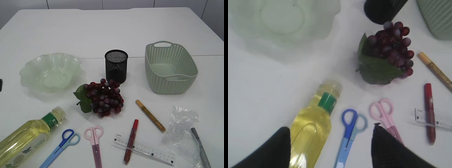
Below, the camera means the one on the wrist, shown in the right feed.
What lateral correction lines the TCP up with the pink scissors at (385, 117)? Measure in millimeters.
108mm to the right
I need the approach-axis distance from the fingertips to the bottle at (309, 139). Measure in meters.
0.136m
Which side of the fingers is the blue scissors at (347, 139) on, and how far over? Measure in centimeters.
3.2cm to the right
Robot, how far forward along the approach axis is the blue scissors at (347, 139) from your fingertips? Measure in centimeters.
19.2cm
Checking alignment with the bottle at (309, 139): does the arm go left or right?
Left
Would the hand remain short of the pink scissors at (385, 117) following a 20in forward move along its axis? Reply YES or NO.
NO
